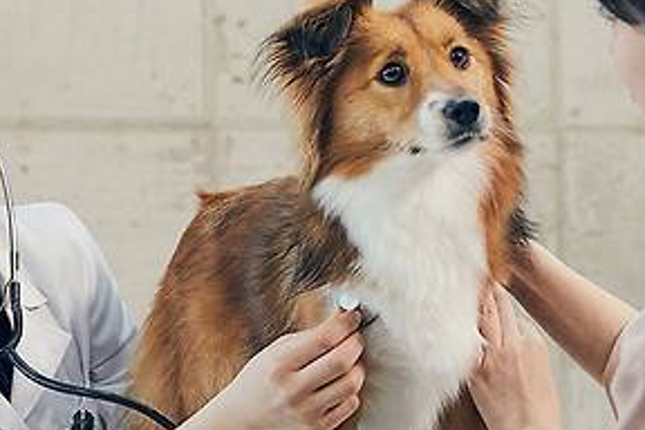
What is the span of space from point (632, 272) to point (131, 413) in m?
2.65

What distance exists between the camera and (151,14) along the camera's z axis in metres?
3.97

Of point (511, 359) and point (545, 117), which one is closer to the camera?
point (511, 359)

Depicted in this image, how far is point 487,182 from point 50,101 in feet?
7.69

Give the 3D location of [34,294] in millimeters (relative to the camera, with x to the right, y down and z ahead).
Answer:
(-330, 91, 1990)

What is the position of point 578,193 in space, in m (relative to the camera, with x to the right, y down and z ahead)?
(0.63, -0.05, 4.28)

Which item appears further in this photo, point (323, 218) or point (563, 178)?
point (563, 178)

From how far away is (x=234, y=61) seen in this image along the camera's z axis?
402cm

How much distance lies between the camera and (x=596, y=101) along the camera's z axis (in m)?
4.31

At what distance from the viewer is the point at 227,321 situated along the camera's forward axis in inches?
69.2

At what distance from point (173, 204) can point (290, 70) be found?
7.51ft

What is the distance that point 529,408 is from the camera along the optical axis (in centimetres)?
166

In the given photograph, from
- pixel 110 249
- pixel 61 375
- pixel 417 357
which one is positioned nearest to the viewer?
pixel 417 357

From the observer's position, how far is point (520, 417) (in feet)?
5.43

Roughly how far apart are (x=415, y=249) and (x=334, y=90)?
17 cm

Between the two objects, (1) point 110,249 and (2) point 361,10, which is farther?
(1) point 110,249

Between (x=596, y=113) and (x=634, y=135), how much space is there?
12 centimetres

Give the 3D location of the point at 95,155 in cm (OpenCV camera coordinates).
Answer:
(-51, -13, 392)

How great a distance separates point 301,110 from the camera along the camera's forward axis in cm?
171

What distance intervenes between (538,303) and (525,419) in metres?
0.22

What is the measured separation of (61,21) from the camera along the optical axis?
3.91 meters

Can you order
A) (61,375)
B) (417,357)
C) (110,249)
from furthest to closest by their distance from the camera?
(110,249), (61,375), (417,357)

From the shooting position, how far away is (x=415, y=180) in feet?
5.48
